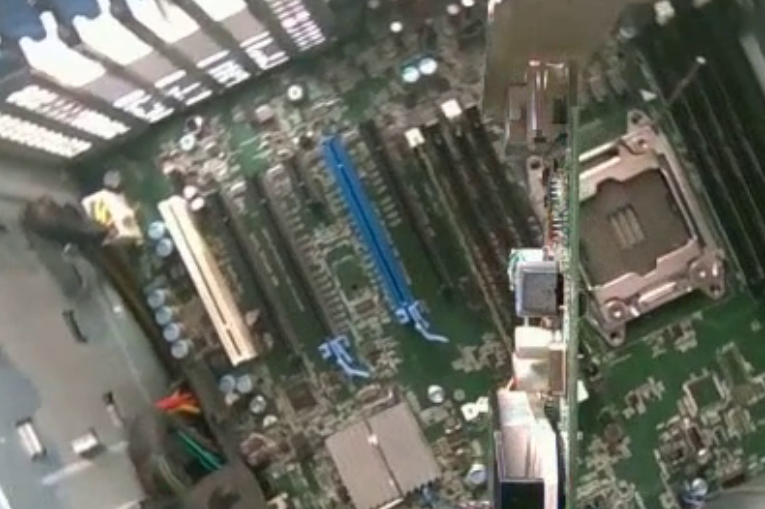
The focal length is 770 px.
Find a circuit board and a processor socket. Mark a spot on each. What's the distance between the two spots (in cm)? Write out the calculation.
Circuit board: pixel (347, 188), depth ~ 37.0 cm
Processor socket: pixel (647, 235), depth ~ 38.1 cm
Gap in the image plane ~ 14.9 cm
Depth gap = 38.1 - 37.0 = 1.1 cm
Total distance = sqrt(gap in the image plane**2 + depth gap**2) = sqrt(14.9**2 + 1.1**2) = 14.9 cm
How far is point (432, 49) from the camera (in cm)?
37.0
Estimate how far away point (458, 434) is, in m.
0.381
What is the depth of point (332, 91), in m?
0.379
